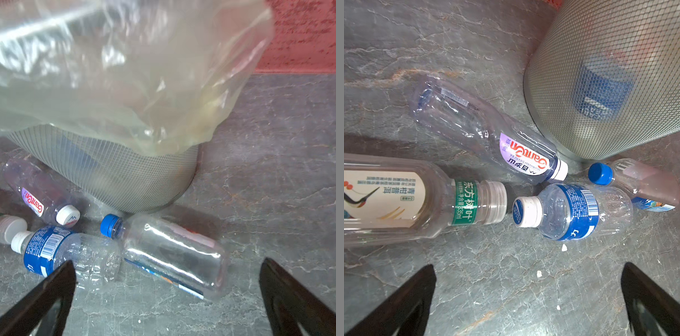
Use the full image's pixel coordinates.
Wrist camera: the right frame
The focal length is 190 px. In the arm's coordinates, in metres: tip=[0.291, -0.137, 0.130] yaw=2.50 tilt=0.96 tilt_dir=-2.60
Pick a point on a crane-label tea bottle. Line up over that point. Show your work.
Crane-label tea bottle: at (348, 197)
Going straight down, the gripper lands at: (468, 263)
Gap right in the image: about -0.092 m
Gap up in the image: about 0.040 m
Image right, in the arm's axes = (cos(yaw), sin(yaw)) = (cos(2.50), sin(2.50)) = (-0.801, 0.598)
Image up, in the arm's axes = (-sin(yaw), cos(yaw)) = (-0.598, -0.801)
Move = gap right * image right + gap up * image up = -0.092 * (-0.801, 0.598) + 0.040 * (-0.598, -0.801) = (0.050, -0.087) m
Goal = tip + move = (0.291, -0.137) + (0.050, -0.087) = (0.341, -0.224) m
Distance to move = sqrt(0.050^2 + (-0.087)^2) = 0.100 m
Lined up before the move (within 0.02 m)? 0.100 >= 0.02, so no
